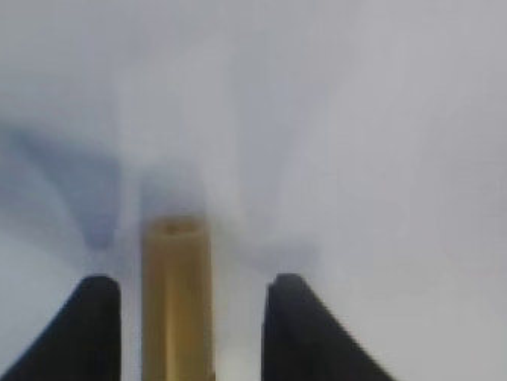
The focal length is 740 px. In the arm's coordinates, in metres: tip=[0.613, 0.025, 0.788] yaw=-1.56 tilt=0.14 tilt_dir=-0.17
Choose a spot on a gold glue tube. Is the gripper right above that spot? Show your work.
Gold glue tube: at (176, 273)
Where the gripper would land: (191, 297)
Error right in the image ≈ -0.003 m
Error up in the image ≈ 0.004 m
Image right, in the arm's axes = (cos(yaw), sin(yaw)) = (cos(-1.56), sin(-1.56)) = (0.011, -1.000)
Image up, in the arm's axes = (-sin(yaw), cos(yaw)) = (1.000, 0.011)
Move = error right · image right + error up · image up = -0.003 · (0.011, -1.000) + 0.004 · (1.000, 0.011) = (0.004, 0.003) m
Goal = tip + move = (0.613, 0.025) + (0.004, 0.003) = (0.617, 0.028) m
Length of the move = √(0.004² + 0.003²) = 0.005 m
Lined up (within 0.02 m)? 0.005 < 0.02, so yes
